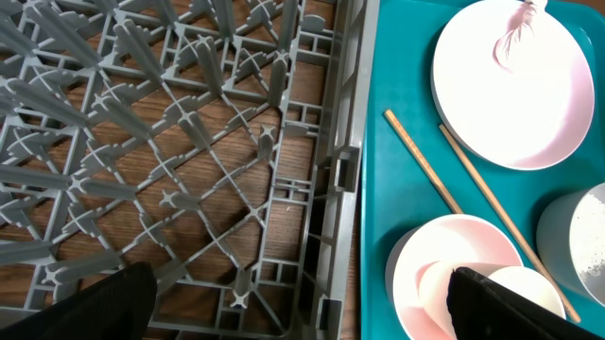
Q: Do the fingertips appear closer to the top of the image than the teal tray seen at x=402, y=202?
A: no
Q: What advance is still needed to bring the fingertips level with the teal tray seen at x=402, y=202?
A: 18.6 centimeters
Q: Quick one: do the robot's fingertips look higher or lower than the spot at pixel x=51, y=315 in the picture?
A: higher
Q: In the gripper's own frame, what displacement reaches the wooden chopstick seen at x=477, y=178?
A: right: 17.8 centimeters / down: 7.2 centimeters / forward: 20.6 centimeters
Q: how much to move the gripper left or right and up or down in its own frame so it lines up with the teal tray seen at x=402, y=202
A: right: 9.7 centimeters / down: 8.8 centimeters
